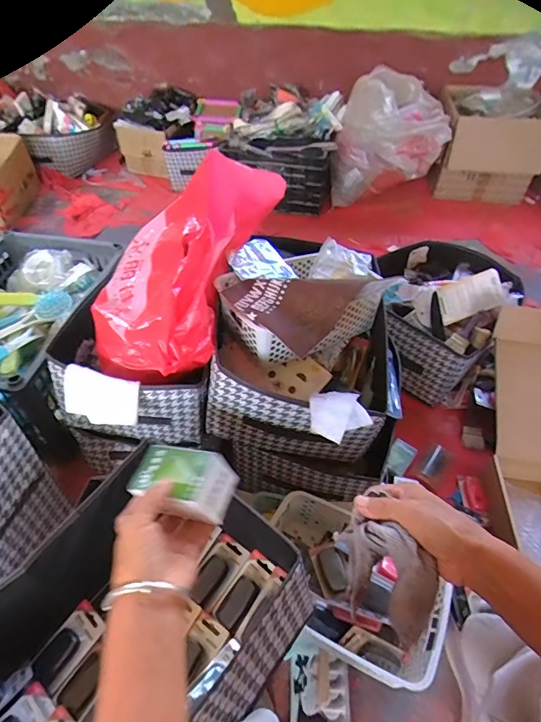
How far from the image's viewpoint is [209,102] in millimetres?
1778

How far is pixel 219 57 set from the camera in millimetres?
1776

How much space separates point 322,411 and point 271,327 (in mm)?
151

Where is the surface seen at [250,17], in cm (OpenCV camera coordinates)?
(-7.8, -133.4, 162.5)

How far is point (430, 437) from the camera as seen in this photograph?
3.222 feet

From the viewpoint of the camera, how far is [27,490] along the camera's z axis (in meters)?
0.702

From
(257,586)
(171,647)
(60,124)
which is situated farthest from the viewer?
(60,124)

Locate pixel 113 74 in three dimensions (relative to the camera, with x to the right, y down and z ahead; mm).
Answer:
(-709, -1294, 1892)

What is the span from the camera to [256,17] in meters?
1.622

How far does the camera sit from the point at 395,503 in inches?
14.78

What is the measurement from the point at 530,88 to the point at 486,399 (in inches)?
47.22

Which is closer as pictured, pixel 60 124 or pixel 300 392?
pixel 300 392

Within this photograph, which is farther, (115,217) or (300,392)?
(115,217)

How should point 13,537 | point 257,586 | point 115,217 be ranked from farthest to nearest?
point 115,217, point 13,537, point 257,586

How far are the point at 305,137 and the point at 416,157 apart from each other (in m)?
0.431

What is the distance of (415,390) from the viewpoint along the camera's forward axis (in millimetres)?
1028

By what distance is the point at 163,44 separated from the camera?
5.810 feet

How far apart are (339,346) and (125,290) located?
391mm

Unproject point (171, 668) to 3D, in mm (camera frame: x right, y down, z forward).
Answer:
(-70, 218, 296)

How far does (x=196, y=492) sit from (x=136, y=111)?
189.2cm

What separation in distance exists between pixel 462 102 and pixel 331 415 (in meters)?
1.465

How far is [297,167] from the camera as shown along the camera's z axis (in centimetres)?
146.5

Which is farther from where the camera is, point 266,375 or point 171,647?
point 266,375
